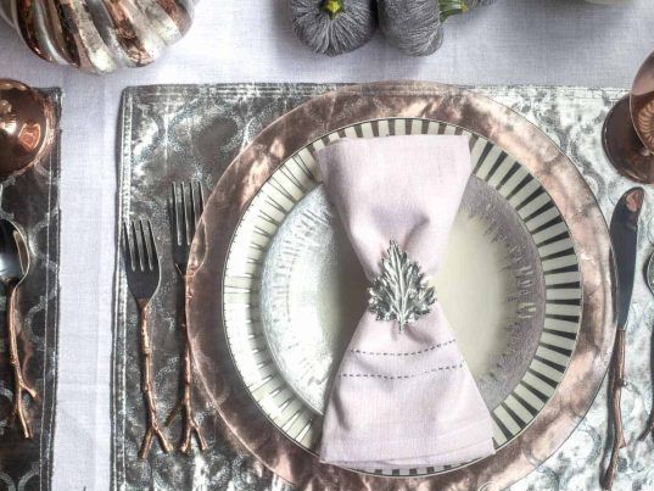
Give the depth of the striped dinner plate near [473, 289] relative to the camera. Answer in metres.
Roughly 0.819 m from the viewpoint.
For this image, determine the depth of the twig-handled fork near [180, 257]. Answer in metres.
About 0.840 m from the camera.
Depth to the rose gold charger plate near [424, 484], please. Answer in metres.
Around 0.832 m.
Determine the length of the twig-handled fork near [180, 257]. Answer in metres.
around 0.213 m
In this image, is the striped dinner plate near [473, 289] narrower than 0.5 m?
yes
